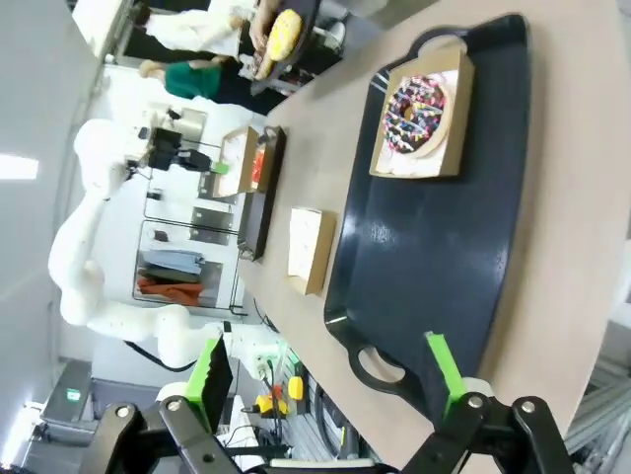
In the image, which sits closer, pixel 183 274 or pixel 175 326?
pixel 175 326

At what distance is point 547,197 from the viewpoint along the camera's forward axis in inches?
9.74

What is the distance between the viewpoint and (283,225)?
2.785 ft

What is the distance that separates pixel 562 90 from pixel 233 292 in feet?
14.454

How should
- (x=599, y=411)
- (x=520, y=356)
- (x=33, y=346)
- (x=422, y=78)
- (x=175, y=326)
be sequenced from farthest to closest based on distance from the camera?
1. (x=33, y=346)
2. (x=175, y=326)
3. (x=599, y=411)
4. (x=422, y=78)
5. (x=520, y=356)

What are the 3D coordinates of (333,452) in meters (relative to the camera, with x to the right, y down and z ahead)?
(0.041, 0.481, 0.737)

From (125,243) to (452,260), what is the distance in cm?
420.4

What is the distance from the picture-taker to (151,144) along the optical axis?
0.672m

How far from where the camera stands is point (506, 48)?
28.8 cm

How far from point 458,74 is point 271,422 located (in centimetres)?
105.7

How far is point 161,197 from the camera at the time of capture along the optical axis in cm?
390.2

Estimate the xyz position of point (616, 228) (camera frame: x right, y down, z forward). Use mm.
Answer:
(210, -12, 187)

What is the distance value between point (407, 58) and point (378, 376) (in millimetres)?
403

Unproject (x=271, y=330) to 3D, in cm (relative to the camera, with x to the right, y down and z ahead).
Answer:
(-14.7, 28.2, 116.2)

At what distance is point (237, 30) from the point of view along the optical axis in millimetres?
2048

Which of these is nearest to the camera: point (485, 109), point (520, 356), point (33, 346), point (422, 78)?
point (520, 356)

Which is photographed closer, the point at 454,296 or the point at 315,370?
the point at 454,296

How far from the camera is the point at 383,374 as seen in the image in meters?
0.401

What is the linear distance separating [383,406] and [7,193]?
9.940ft

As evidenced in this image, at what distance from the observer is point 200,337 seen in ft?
3.426

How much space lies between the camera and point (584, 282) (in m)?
0.208

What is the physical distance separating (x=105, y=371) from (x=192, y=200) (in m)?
2.567

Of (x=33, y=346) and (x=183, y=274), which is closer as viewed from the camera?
(x=33, y=346)
